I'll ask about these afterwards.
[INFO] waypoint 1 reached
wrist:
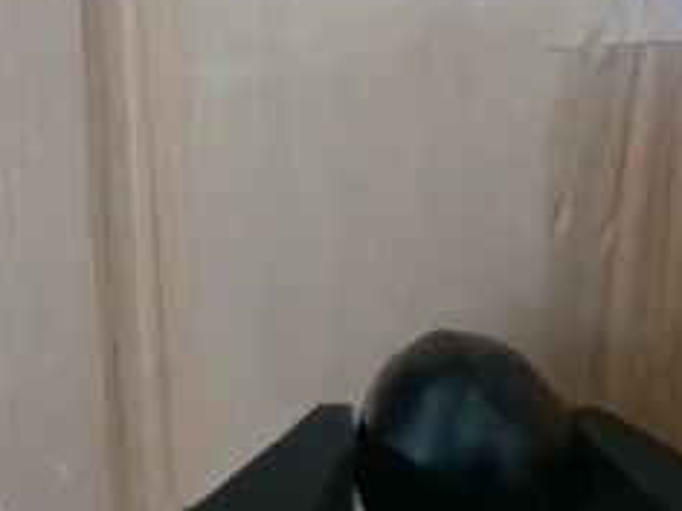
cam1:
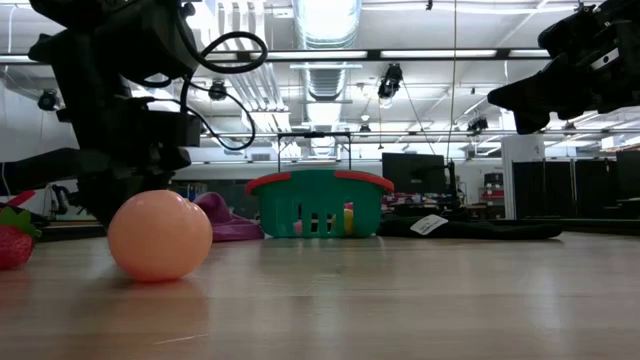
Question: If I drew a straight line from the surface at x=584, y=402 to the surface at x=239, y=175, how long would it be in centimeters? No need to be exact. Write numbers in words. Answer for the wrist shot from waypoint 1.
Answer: five centimetres

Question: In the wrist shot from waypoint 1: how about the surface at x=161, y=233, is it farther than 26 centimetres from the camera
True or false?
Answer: false

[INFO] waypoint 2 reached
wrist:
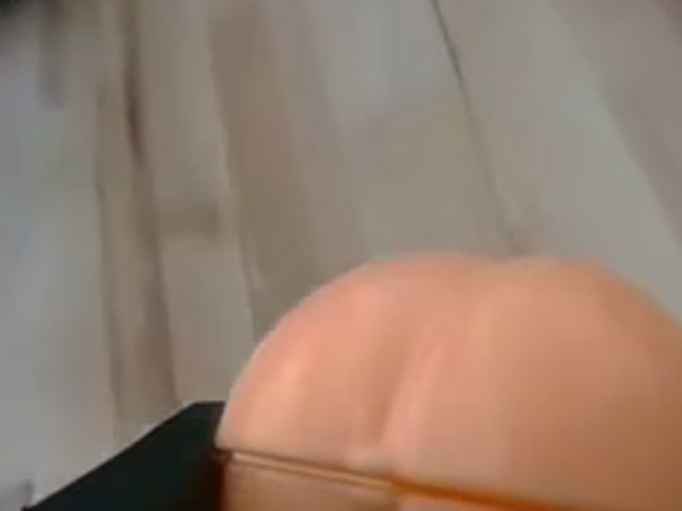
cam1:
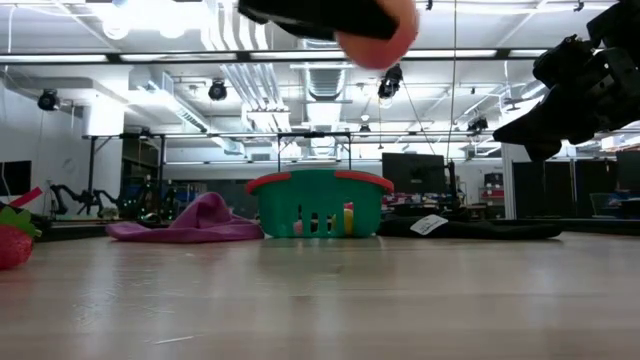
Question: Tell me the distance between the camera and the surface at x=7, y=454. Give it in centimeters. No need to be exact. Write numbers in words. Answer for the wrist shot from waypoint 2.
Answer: thirty-one centimetres

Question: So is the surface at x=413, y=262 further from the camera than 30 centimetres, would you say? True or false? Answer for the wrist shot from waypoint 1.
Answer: false

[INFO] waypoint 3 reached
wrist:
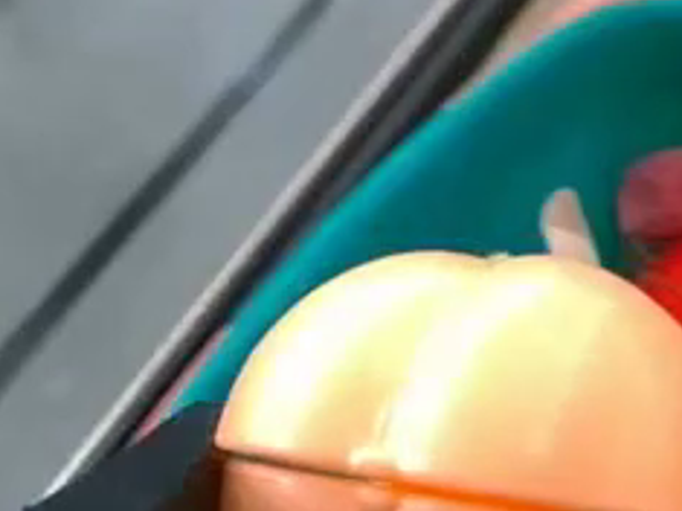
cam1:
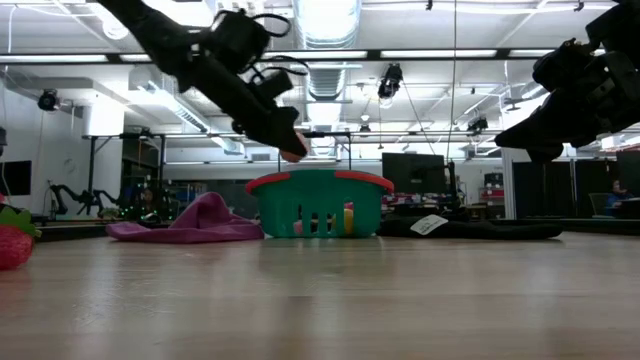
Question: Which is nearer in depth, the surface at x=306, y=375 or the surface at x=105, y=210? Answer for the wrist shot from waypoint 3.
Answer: the surface at x=306, y=375

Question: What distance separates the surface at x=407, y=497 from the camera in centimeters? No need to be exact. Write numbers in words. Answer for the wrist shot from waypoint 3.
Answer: eight centimetres

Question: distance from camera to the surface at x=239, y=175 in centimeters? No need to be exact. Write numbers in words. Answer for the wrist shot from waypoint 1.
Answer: twelve centimetres

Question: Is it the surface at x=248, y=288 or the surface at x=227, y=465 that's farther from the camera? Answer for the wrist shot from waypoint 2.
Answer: the surface at x=248, y=288

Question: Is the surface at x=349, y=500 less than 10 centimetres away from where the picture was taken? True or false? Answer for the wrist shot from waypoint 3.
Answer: true

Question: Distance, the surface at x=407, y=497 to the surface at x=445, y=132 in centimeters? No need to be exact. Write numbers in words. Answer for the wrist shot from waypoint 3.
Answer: fifteen centimetres

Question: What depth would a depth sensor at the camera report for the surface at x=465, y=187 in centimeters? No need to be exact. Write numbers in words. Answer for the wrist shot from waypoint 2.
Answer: twenty-nine centimetres

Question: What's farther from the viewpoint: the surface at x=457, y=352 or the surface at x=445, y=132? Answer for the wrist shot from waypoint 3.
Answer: the surface at x=445, y=132

